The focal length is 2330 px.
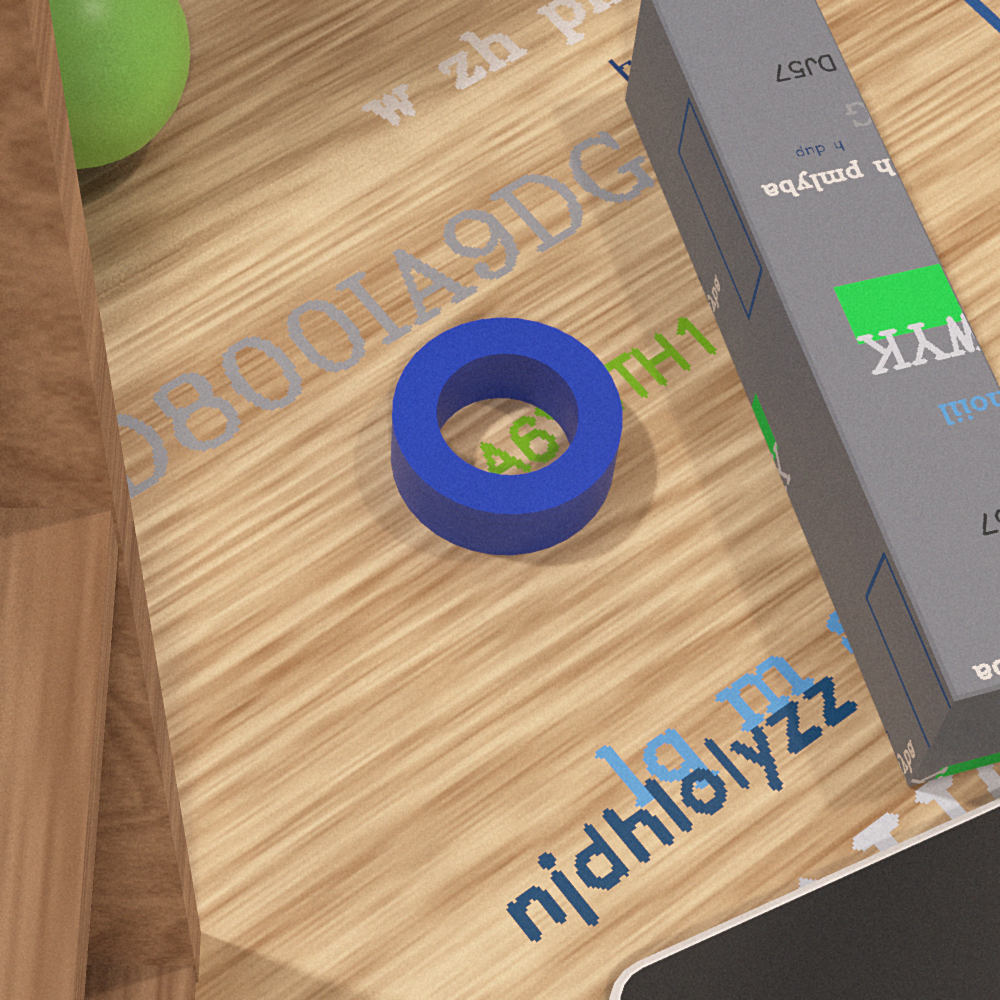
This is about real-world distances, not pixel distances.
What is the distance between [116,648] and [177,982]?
0.470 feet

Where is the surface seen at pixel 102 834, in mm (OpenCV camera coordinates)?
(-69, 58, 401)

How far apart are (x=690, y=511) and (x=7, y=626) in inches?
10.33

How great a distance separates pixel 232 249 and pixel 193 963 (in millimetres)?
183

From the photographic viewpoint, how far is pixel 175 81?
0.547 metres

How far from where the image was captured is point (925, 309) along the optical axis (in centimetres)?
50.9

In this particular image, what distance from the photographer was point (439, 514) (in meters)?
0.518

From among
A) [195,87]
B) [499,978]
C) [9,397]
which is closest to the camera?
[9,397]

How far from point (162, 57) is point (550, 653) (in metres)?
0.165

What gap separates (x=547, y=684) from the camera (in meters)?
0.509

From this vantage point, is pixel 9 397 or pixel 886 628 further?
pixel 886 628

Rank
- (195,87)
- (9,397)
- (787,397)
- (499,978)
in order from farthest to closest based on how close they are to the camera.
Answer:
(195,87)
(787,397)
(499,978)
(9,397)

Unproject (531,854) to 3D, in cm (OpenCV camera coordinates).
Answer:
(0.7, 7.5, 49.0)

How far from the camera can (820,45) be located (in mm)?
545

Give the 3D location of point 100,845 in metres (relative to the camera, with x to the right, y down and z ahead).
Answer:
(-0.070, 0.060, 0.406)

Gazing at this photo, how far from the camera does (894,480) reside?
487mm

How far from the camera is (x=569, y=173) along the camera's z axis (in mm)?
579

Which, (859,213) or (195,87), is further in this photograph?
(195,87)

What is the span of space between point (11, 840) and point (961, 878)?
0.259 metres

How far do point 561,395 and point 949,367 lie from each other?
88 millimetres

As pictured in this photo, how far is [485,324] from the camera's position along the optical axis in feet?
1.747

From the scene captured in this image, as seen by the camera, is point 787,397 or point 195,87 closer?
point 787,397

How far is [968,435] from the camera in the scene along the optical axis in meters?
0.494
